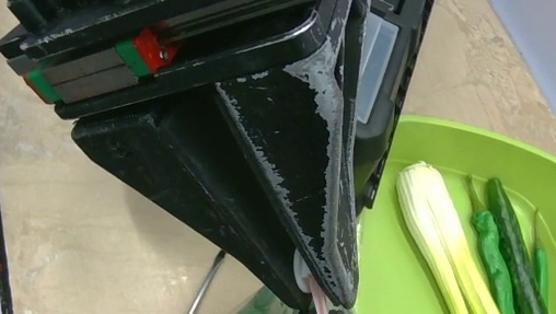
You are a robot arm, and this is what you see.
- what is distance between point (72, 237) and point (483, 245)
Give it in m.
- Around 0.423 meters, point to point.
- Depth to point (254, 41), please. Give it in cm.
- 8.3 centimeters, roughly.
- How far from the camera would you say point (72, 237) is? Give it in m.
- The depth is 0.451 meters.
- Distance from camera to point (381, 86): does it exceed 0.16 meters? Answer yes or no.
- yes
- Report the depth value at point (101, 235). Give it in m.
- Roughly 0.456 meters from the viewpoint.
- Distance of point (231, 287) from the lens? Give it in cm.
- Depth: 45.3 centimeters.
